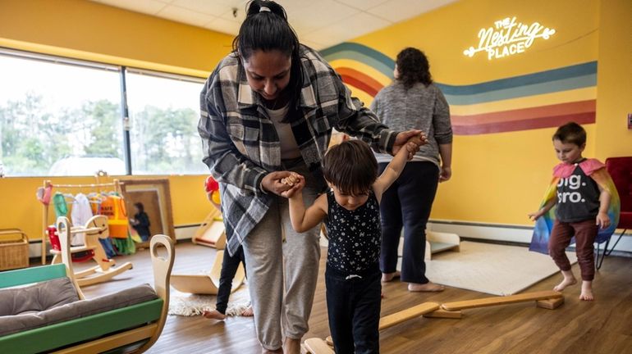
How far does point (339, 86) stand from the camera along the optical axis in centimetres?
125

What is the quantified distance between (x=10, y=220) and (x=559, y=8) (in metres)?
5.32

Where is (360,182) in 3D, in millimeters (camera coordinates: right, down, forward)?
(124, 15, 1045)

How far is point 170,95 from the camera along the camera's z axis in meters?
4.69

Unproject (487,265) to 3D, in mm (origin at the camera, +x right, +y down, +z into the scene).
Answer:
(1286, 666, 2812)

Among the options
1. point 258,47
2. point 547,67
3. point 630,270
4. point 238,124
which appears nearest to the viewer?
point 258,47

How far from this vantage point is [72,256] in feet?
9.84

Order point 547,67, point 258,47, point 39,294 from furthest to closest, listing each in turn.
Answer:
point 547,67, point 39,294, point 258,47

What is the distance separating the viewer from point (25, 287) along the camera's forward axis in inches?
62.8

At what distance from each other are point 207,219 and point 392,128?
2911mm

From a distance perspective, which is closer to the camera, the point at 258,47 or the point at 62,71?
the point at 258,47

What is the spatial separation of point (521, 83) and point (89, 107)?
14.5 ft

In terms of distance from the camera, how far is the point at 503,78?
368 centimetres

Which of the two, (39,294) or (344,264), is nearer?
(344,264)

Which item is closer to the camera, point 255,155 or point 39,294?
point 255,155

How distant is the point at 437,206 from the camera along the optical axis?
4215 mm

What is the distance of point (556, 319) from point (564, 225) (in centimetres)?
62

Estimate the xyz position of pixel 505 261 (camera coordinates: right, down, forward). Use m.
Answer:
(1.47, 0.66, 2.92)

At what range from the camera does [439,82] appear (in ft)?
13.7

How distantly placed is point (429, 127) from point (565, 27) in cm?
210

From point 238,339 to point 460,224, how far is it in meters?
3.02

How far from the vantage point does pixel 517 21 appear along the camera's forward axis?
356 cm

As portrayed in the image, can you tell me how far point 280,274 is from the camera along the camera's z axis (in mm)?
1268
